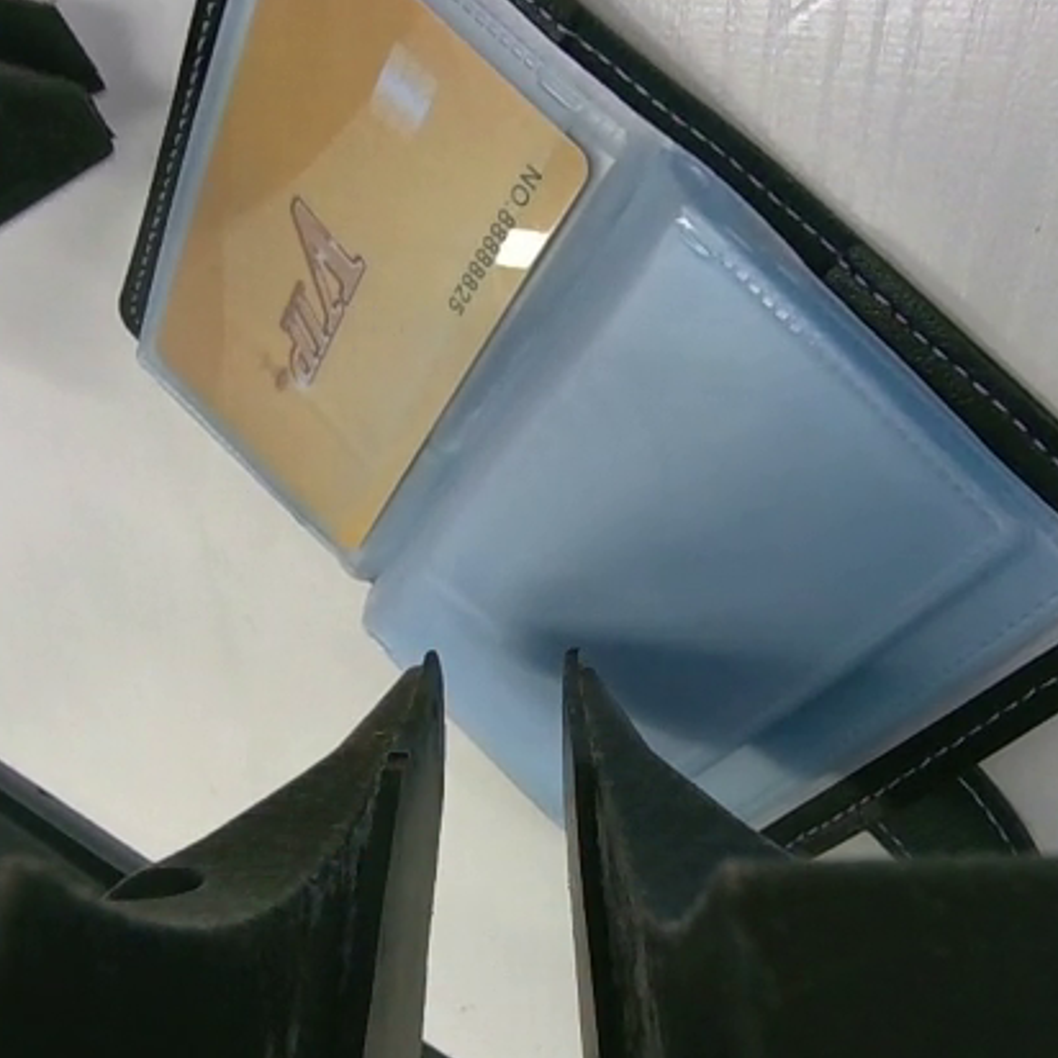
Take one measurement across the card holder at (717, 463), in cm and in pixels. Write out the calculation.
Physical size ≈ 15.2 cm
Edges: (190, 54), (966, 766)
Apparent size = √((966 - 190)² + (766 - 54)²) = 1053 px
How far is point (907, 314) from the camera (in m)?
0.116
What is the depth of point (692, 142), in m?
0.121
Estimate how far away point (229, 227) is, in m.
0.161
